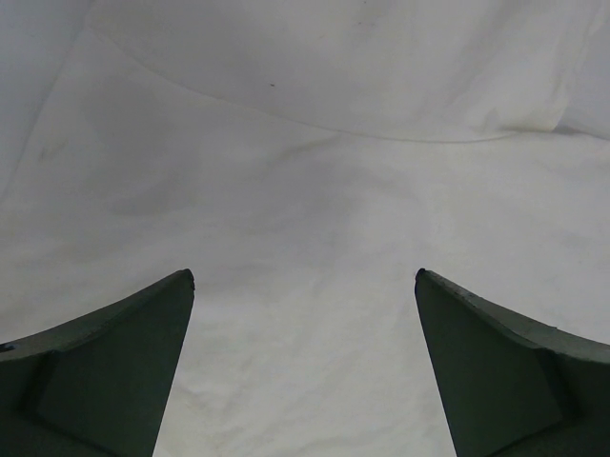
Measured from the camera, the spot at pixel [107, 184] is 6in away.
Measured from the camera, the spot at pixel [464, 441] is 4in away.
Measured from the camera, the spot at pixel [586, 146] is 9in away.
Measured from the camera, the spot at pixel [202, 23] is 6in away.
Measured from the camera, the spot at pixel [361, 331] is 8in away.
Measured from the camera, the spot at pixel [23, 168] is 6in away.
